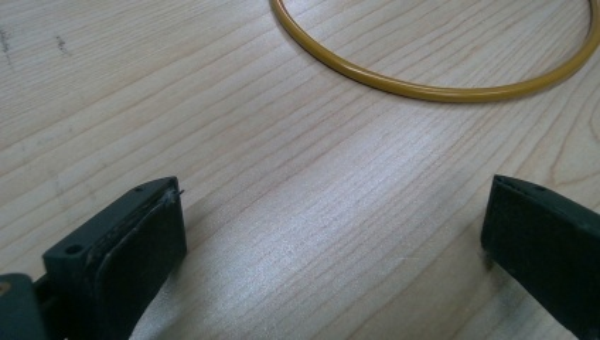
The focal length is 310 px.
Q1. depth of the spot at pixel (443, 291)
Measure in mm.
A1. It's 94mm away.

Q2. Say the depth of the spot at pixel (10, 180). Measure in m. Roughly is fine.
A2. 0.11m or so.

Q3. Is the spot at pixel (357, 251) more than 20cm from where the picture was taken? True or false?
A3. False.

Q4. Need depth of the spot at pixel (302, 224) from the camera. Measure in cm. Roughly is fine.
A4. It's about 10cm away.

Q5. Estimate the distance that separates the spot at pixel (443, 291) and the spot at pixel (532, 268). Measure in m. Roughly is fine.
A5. They're about 0.03m apart.

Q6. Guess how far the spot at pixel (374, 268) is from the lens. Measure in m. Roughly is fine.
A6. 0.10m, roughly.

